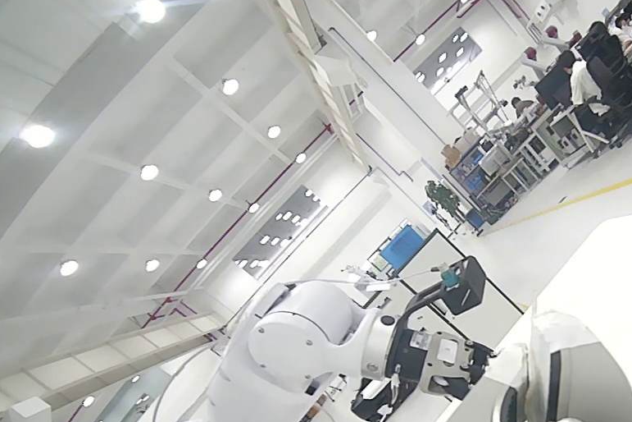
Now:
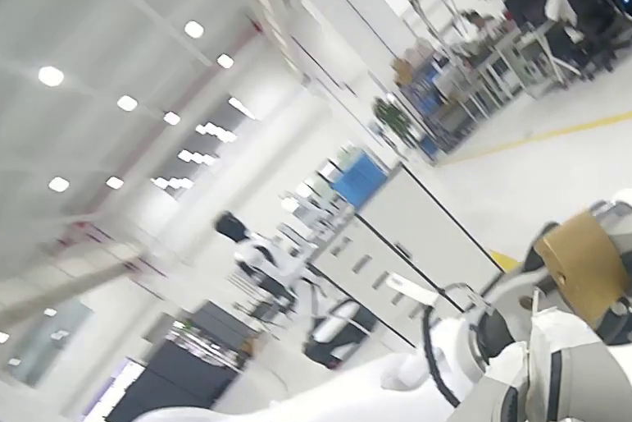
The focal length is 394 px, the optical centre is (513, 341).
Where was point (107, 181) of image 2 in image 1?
[196, 264]
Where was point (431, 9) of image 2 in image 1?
[476, 102]
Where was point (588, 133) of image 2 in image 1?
[617, 193]
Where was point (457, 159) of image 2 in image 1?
[499, 228]
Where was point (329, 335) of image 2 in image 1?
[374, 392]
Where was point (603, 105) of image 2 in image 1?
[631, 167]
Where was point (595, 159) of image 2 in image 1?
[624, 216]
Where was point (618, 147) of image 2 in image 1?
out of view
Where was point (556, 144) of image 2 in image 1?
[589, 206]
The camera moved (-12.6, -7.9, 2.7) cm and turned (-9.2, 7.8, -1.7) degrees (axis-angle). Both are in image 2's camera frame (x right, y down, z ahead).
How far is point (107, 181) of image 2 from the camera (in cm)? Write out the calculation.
Match in image 1: (196, 264)
Lens distortion: too large to triangulate
Estimated depth ≈ 458.1 cm
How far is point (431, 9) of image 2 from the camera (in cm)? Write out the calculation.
Match in image 1: (476, 102)
Lens distortion: too large to triangulate
Estimated depth ≈ 532.9 cm
